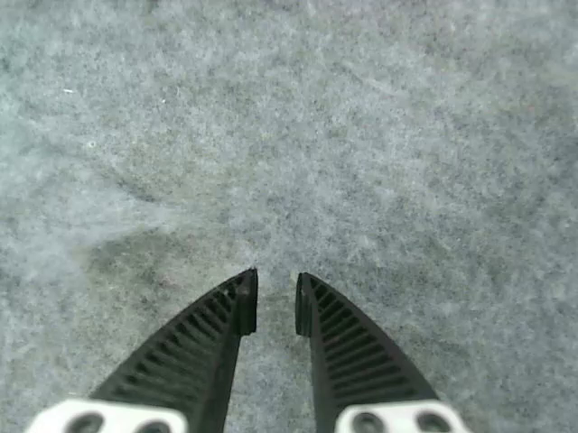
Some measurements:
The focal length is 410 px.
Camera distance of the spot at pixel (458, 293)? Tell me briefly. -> 14.1 cm from the camera.
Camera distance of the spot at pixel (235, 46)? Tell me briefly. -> 15.4 cm from the camera.
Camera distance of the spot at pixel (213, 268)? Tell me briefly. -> 14.7 cm from the camera.
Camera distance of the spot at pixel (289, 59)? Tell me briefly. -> 15.3 cm from the camera.
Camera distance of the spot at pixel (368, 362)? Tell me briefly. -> 9.7 cm from the camera.
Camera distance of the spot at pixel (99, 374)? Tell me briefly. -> 14.3 cm from the camera.
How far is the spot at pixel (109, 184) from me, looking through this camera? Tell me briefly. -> Around 15.2 cm.
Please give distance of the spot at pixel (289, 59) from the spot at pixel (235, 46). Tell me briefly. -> I get 2.1 cm.
